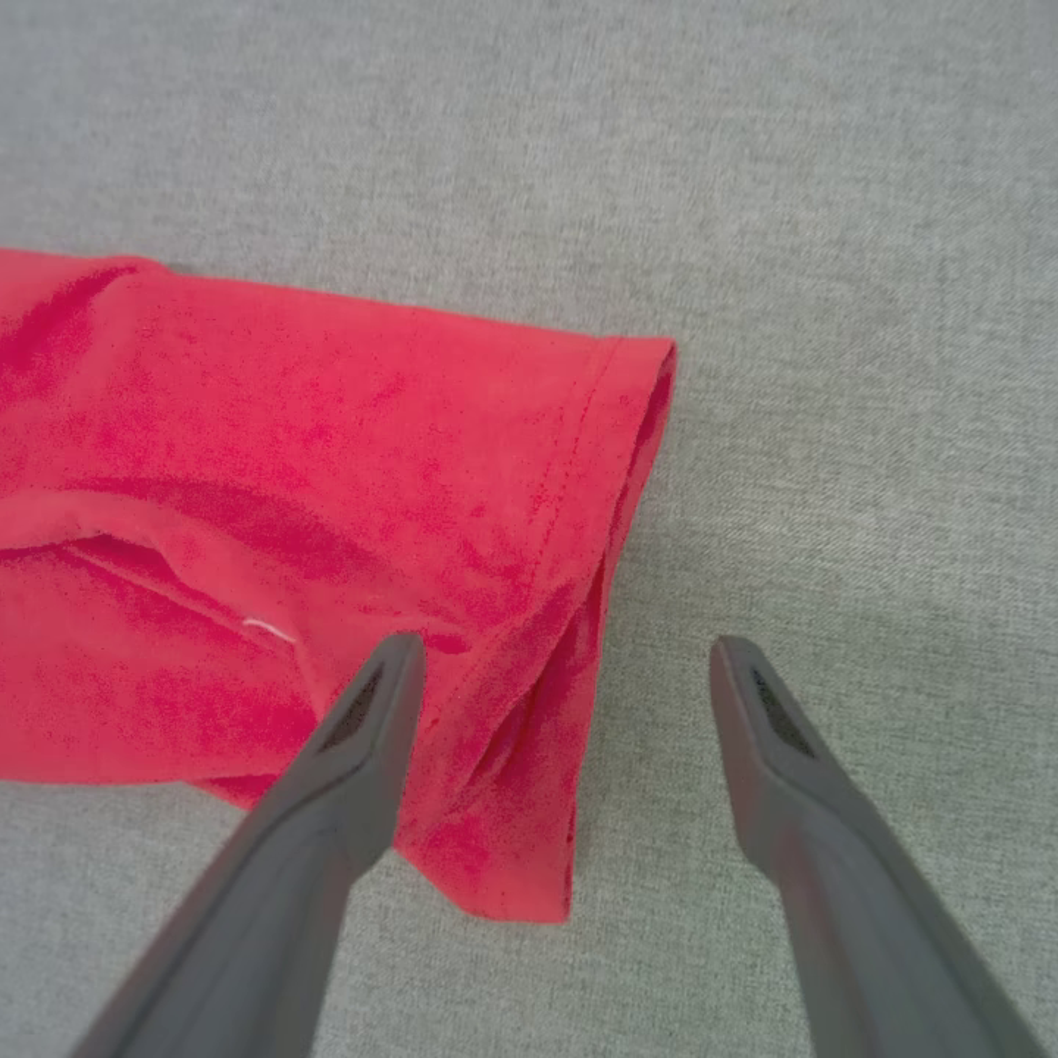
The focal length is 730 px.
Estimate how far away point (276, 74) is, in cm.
21.0
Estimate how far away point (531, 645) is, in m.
0.14
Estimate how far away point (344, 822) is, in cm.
7.7
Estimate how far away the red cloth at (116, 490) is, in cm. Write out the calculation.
Real size ≈ 13.0 cm
Opposite edges: (72, 783), (151, 263)
Size in the image = √((151 − 72)² + (783 − 263)²) = 526 px
Depth = focal length × real size / size in the image = 730 × 13.0 / 526 = 18.0 cm
